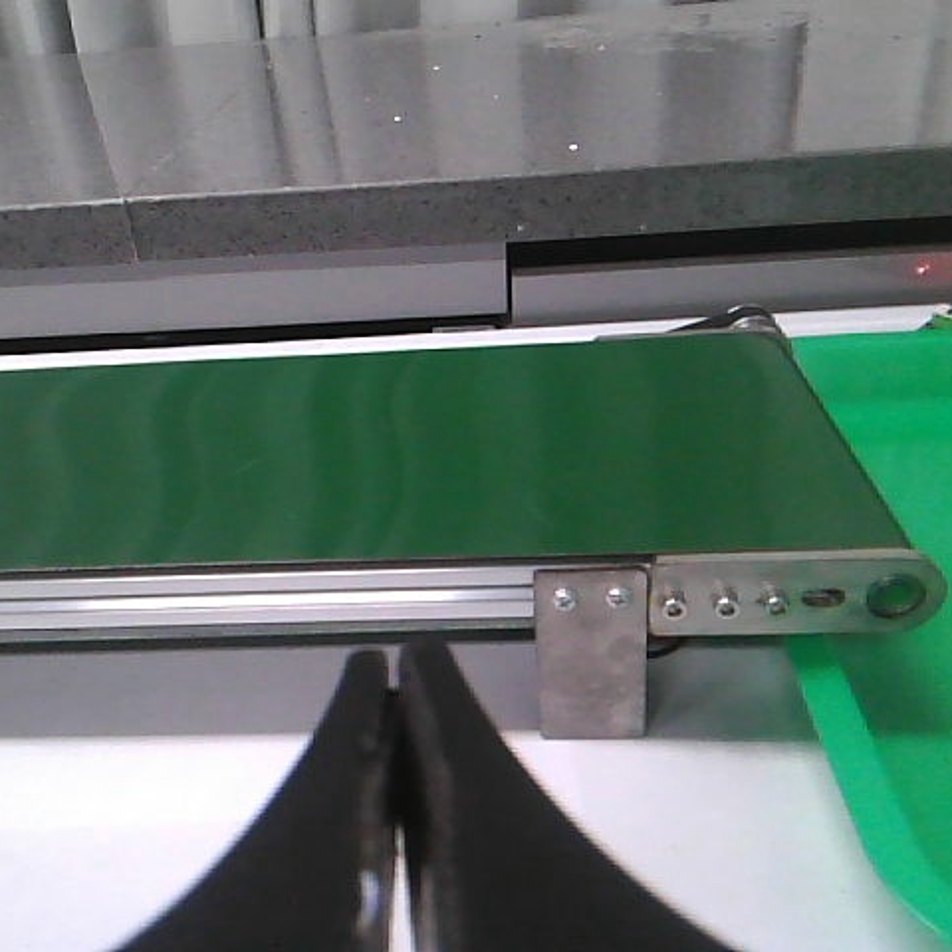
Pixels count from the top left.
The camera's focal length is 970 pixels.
**Question:** Is the green tray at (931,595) on the gripper's right or left side?
**Answer:** right

**Question:** Estimate how far from the lens the green tray is. Use meters.
**Answer:** roughly 0.273 metres

**Question:** The metal bracket right of the gripper? Answer yes or no.
**Answer:** yes

**Question:** Along the approach vector, what's the offset from the TCP to the metal bracket? Use meters.
**Answer:** roughly 0.157 metres

